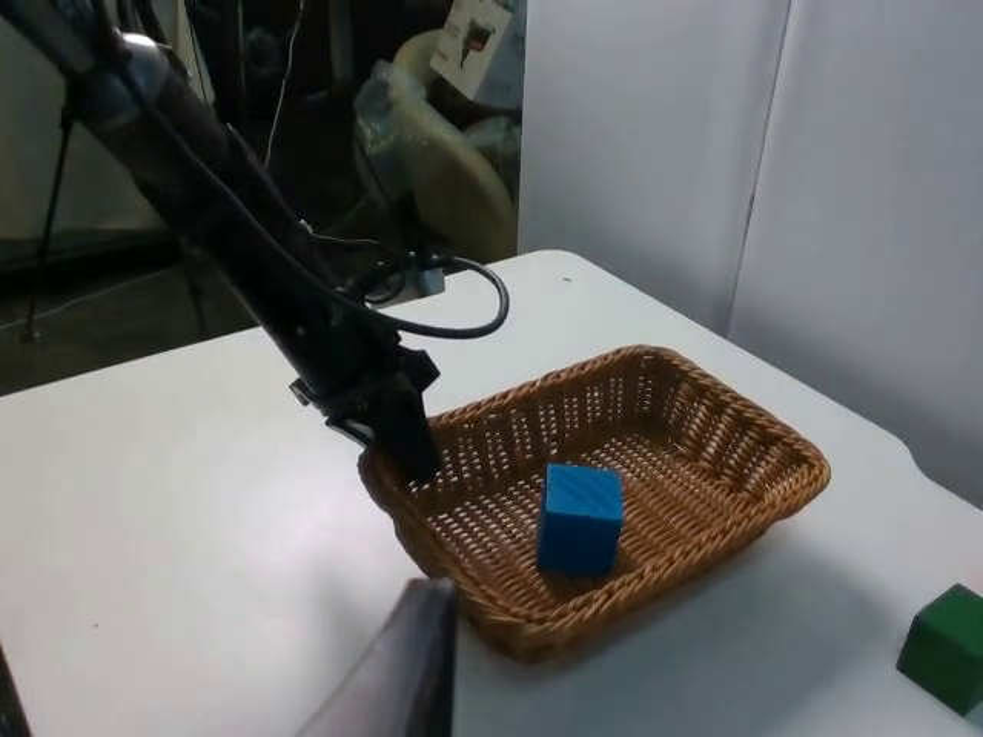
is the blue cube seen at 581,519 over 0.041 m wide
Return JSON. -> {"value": true}
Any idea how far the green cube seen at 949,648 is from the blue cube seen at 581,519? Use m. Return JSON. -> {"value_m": 0.235}
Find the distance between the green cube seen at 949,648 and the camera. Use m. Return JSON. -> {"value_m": 0.576}
